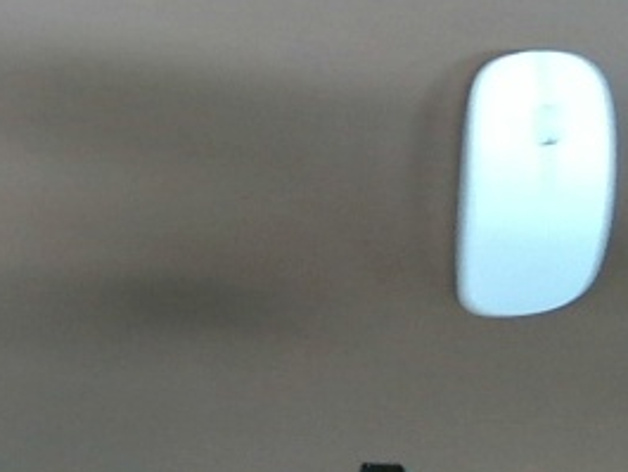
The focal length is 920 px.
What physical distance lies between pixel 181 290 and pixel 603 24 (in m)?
0.202

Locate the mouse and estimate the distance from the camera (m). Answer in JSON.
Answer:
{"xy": [536, 183], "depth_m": 0.391}

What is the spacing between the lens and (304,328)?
1.335ft

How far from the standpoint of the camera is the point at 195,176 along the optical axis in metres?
0.369

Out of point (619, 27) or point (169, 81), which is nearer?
point (169, 81)

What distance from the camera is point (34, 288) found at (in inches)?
14.57

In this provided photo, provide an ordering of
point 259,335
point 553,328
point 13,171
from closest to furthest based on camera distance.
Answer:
point 13,171 → point 259,335 → point 553,328

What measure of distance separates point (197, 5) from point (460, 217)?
5.65 inches

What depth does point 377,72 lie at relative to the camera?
1.220ft

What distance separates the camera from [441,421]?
0.441m

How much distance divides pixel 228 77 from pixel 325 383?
14.5 centimetres

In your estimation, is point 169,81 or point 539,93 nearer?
point 169,81

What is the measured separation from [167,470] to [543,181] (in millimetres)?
204

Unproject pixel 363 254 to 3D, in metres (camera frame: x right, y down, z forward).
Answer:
(0.020, 0.007, 0.401)

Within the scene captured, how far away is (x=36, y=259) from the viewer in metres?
0.365

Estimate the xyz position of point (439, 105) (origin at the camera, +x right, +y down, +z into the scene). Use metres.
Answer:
(0.050, -0.053, 0.384)

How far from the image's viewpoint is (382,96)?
1.235ft

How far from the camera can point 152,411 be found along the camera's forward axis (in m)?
0.405
